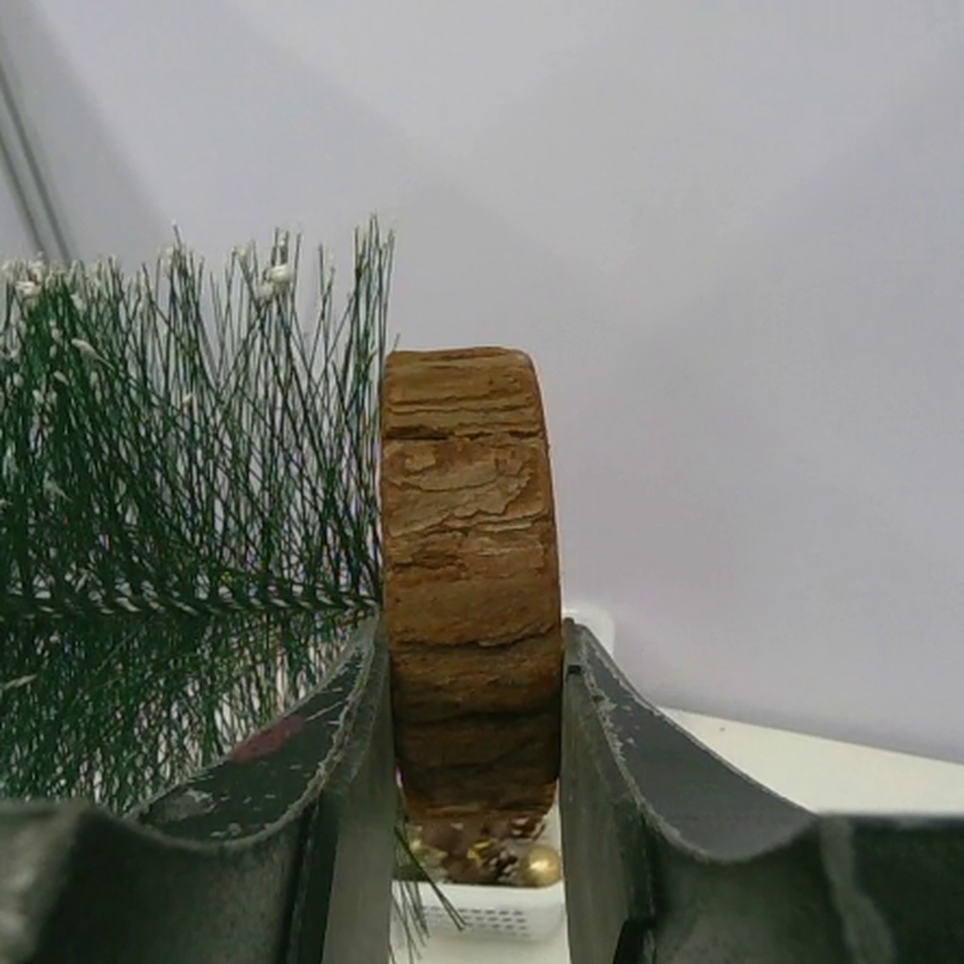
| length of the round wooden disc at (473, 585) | 7.5 cm |
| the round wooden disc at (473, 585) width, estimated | 2.5 cm |
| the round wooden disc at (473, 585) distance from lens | 12.5 cm |
